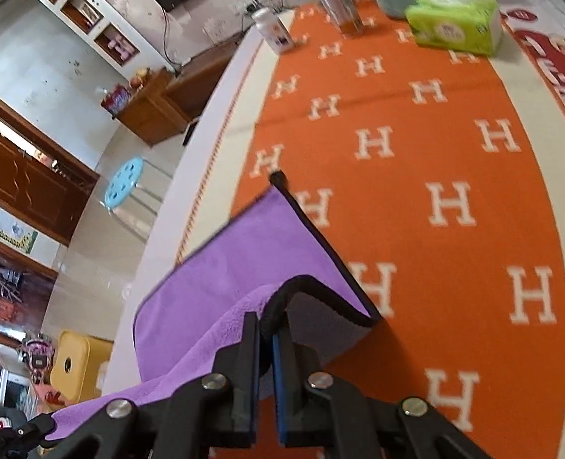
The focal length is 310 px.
1. how much further back is the spot at (180, 282) compared to the spot at (358, 401)
A. 16.8 cm
B. 30.7 cm
B
2. Who's farther from the camera here, the spot at (262, 176) or the spot at (111, 265)?
A. the spot at (262, 176)
B. the spot at (111, 265)
B
3. Does the gap between the lens and the spot at (332, 433) exceed 4 cm?
A. Yes
B. No
A
4. What's the camera depth reading for the spot at (517, 280)?
A. 11.4 cm
B. 19.5 cm
B
5. How much distance separates the camera from the spot at (285, 31)?
A. 53.7 cm
B. 114.0 cm
A
6. The spot at (285, 31) from the spot at (358, 401), distance?
A. 65.3 cm
B. 31.1 cm
C. 137.2 cm
A
7. how far between the spot at (262, 176) and the spot at (332, 433)
A. 36.5 cm
B. 53.0 cm
A
